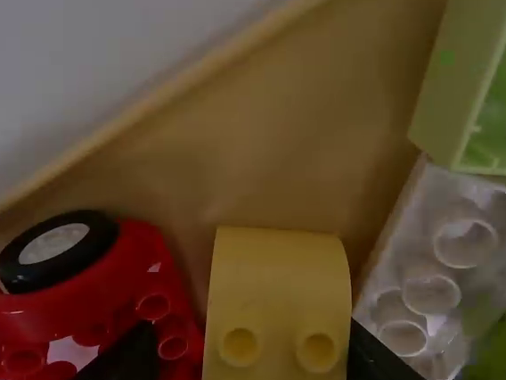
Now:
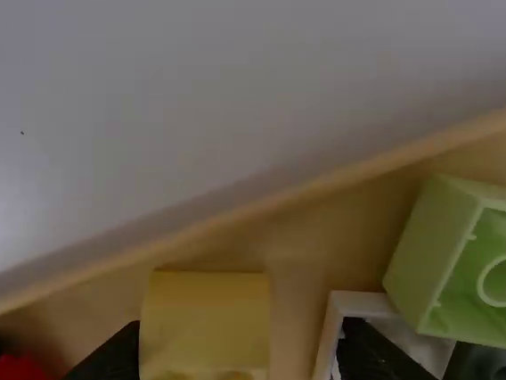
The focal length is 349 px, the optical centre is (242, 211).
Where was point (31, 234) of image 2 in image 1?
[13, 138]
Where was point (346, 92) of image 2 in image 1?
out of view
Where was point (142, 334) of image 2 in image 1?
on the gripper
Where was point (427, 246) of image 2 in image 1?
[459, 63]
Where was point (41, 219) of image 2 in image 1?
[18, 119]
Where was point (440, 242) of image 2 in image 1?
[476, 47]
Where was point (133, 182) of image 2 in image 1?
[103, 55]
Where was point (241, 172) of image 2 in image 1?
[223, 20]
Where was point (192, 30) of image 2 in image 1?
out of view
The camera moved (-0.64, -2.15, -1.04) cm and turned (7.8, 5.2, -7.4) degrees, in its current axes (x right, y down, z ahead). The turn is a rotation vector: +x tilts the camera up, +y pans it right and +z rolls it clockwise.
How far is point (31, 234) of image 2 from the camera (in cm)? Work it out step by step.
In image 1: (13, 138)
Lens distortion: small
Corrected for the turn = (13, 138) rotated by (-7.8, -5.2, 7.4) degrees = (-19, 151)
Parallax in y = 151 - 234 = -83 px
Pixels from centre = 151 - 211 = -60 px
Depth = (focal length * move down - pixels from centre * move ahead) / parallax = (349 * (-2.15) - (-60) * (-1.04)) / (-83) = (-750.35 - 62.4) / (-83) = -812.75 / (-83) = 9.8 cm
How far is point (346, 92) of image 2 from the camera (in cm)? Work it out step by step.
In image 1: out of view, so can't triangulate
Depth by eye ≈ 8.2 cm
